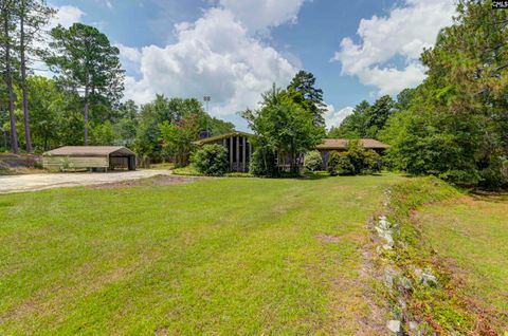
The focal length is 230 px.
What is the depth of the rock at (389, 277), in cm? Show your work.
Endpoints: (389, 267), (387, 287)
True span ≈ 27.4 cm
Apparent span = √((389 − 387)² + (287 − 267)²) = 20 px
Depth = focal length × true span / apparent span = 230 × 27.4 / 20 = 315.1 cm
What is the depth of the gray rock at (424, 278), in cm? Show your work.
Endpoints: (417, 267), (434, 286)
True span ≈ 38.1 cm
Apparent span = √((434 − 417)² + (286 − 267)²) = 25 px
Depth = focal length × true span / apparent span = 230 × 38.1 / 25 = 350.5 cm
